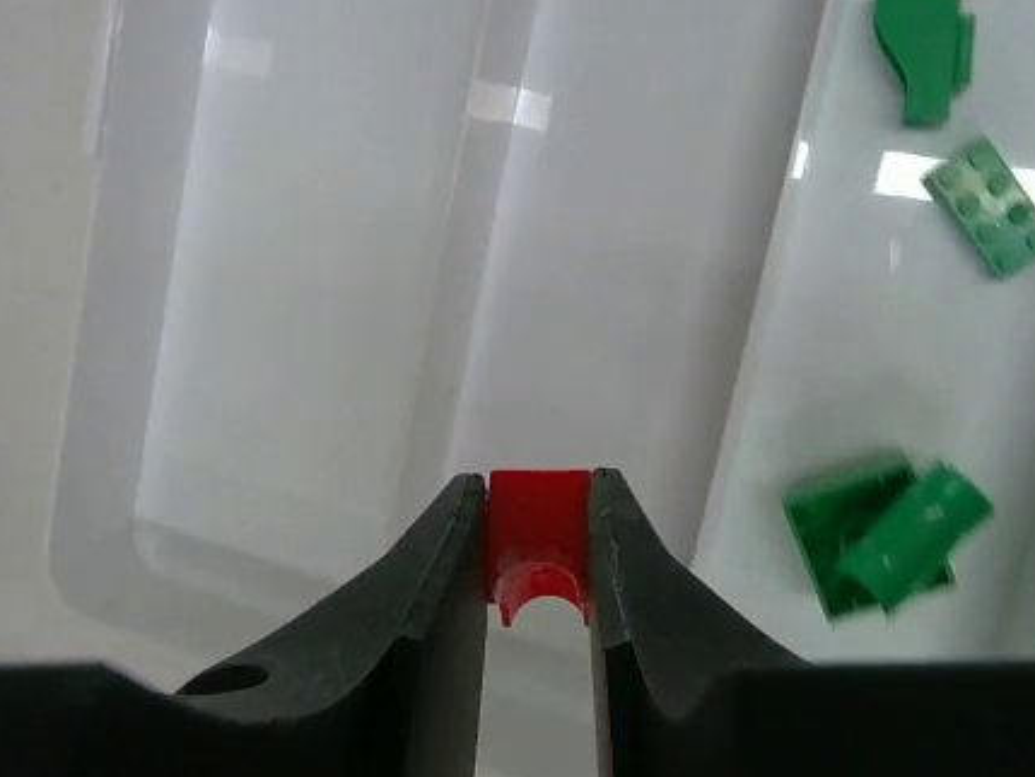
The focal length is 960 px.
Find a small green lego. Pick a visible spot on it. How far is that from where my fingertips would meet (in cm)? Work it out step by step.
Where the fingertips would meet: pixel (540, 492), depth ≈ 14.9 cm
Small green lego: pixel (980, 191), depth ≈ 22.8 cm
Ahead = object depth - fingertip depth = 22.8 - 14.9 = 7.9 cm
Right of the fingertips ≈ 10.3 cm
Down from the fingertips ≈ -6.2 cm
Total distance = √(ahead² + right² + down²) = √(7.9² + 10.3² + (-6.2)²) = 14.4 cm
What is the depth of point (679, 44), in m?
0.248
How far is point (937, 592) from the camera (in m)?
0.246
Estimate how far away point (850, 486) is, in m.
0.227
